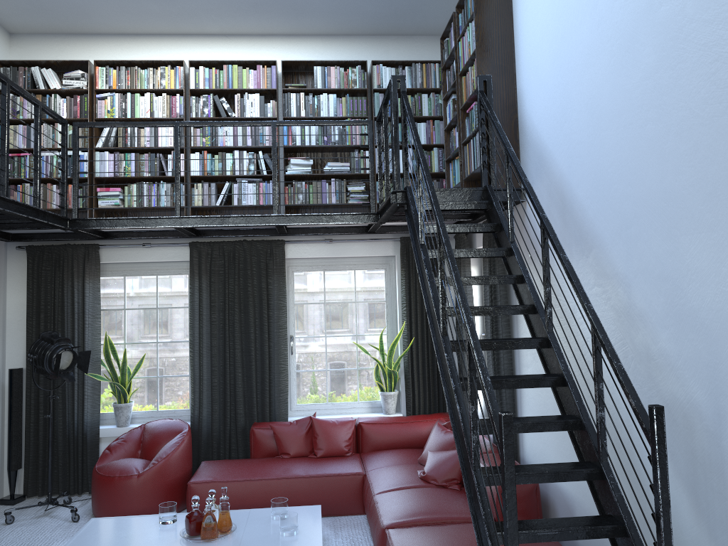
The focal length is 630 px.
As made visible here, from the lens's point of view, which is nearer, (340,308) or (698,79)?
(698,79)

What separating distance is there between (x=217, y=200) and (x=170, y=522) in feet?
9.84

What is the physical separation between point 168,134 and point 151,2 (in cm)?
119

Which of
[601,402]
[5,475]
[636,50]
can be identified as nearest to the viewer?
[601,402]

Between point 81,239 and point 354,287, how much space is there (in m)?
2.73

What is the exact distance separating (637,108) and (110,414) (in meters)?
5.51

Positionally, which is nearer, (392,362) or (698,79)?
(698,79)

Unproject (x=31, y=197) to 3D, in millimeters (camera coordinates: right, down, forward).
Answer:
(-3146, -471, 5963)

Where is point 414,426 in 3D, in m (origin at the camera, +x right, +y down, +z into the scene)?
(0.47, 1.68, 5.93)

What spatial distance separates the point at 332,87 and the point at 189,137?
1486 mm

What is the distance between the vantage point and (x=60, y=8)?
19.1ft

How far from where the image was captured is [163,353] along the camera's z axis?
20.8ft

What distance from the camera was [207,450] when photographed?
19.9ft

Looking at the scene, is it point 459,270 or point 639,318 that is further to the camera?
point 459,270

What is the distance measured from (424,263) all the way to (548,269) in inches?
28.4

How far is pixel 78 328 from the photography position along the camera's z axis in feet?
19.8

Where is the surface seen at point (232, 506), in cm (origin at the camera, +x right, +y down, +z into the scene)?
(-106, 209, 508)

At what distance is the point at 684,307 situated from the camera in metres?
2.59

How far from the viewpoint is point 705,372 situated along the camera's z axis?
2461 mm

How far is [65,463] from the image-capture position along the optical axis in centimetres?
594

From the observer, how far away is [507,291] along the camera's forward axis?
16.2ft

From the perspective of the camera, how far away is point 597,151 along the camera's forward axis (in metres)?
3.34

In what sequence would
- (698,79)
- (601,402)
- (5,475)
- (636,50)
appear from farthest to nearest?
1. (5,475)
2. (636,50)
3. (601,402)
4. (698,79)
